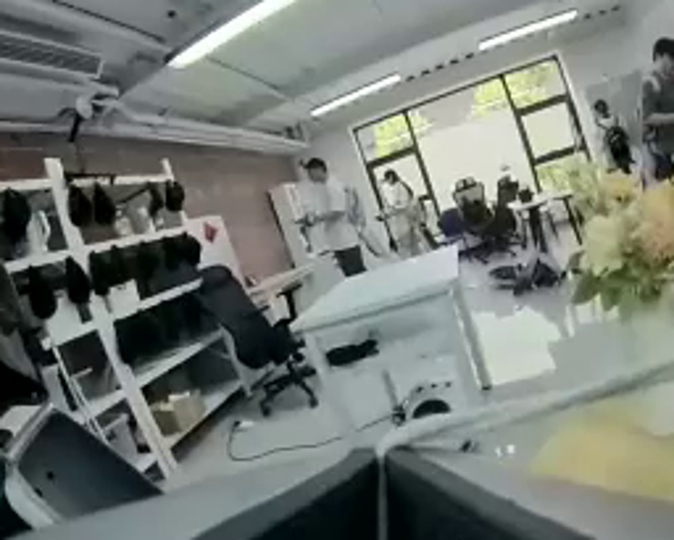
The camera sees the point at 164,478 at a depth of 7.7 feet.
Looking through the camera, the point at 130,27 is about 8.3 feet away.
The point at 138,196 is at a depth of 9.3 feet.
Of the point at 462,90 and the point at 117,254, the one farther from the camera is the point at 462,90.
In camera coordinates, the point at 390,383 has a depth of 7.5 feet.
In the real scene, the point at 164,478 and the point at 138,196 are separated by 6.5 feet, point to point.
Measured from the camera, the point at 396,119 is 16.1 feet away.
